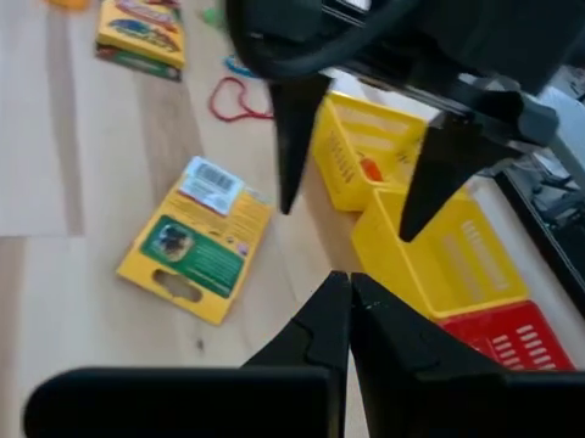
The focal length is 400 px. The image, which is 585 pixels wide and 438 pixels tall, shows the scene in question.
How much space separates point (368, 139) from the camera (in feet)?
1.44

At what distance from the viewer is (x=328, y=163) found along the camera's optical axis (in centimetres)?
37.0

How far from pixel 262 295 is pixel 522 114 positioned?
19.2 centimetres

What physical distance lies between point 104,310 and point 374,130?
32.3 centimetres

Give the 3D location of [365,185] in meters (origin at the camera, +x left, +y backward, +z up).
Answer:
(-0.060, -0.324, 0.028)

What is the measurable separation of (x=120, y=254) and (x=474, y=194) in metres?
0.48

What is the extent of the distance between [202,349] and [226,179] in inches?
5.05

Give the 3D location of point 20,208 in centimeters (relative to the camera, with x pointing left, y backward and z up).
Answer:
(15.3, -22.8, 0.6)

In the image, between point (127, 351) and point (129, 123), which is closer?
point (127, 351)

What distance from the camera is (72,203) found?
0.805 feet

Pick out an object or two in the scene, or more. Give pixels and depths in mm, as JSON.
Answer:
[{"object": "card box", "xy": [200, 239], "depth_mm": 263}]

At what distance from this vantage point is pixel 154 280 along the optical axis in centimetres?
23.6

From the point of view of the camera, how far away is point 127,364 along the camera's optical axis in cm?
21.1

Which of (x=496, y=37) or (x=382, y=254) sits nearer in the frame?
(x=496, y=37)

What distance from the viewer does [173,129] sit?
1.060ft

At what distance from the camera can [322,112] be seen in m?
0.37

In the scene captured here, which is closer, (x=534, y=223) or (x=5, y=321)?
(x=5, y=321)

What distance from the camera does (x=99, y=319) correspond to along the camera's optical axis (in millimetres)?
217
